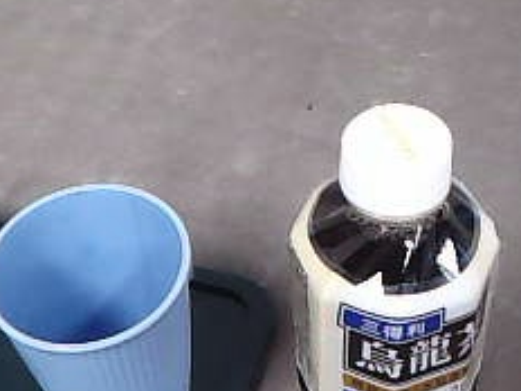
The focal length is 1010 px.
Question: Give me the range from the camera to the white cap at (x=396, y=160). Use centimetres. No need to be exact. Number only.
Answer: 28

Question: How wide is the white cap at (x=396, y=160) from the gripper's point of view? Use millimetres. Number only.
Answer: 30

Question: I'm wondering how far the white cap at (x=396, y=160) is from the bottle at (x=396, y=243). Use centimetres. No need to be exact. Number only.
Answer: 3

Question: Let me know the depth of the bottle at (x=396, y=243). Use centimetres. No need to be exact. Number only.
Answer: 29

